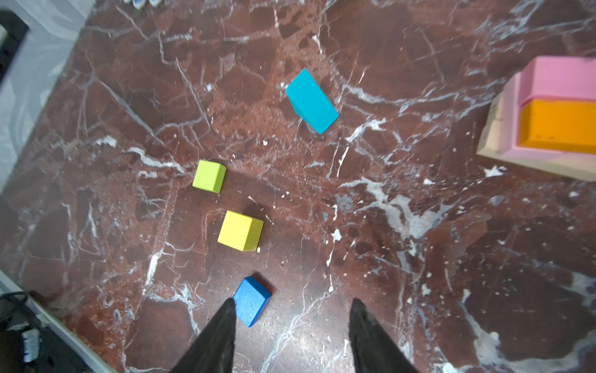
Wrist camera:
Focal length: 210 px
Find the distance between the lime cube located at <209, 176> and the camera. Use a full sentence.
The z-distance from the camera to the lime cube located at <209, 176> is 24.4 centimetres.

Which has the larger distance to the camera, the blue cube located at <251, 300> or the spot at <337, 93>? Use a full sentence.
Of the blue cube located at <251, 300> and the spot at <337, 93>, the one with the larger depth is the spot at <337, 93>.

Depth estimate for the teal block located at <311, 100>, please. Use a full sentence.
The range from the camera to the teal block located at <311, 100> is 21.9 centimetres.

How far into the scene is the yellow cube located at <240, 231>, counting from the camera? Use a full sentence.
From the lens, the yellow cube located at <240, 231> is about 20.3 centimetres away.

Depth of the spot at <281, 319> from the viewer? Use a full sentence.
The distance from the camera to the spot at <281, 319> is 20.4 centimetres.

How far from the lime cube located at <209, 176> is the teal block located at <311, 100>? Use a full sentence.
The estimated distance from the lime cube located at <209, 176> to the teal block located at <311, 100> is 13.8 centimetres.

